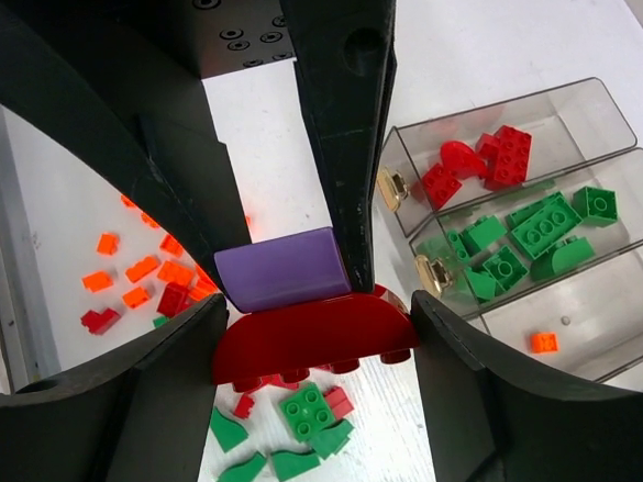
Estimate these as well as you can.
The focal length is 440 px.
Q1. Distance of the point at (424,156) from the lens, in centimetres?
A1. 41.6 cm

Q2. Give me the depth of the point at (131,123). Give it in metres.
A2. 0.094 m

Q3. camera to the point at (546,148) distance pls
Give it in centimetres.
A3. 44.2 cm

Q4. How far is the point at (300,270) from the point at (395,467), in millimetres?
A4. 276 mm

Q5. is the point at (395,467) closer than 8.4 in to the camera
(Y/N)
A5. N

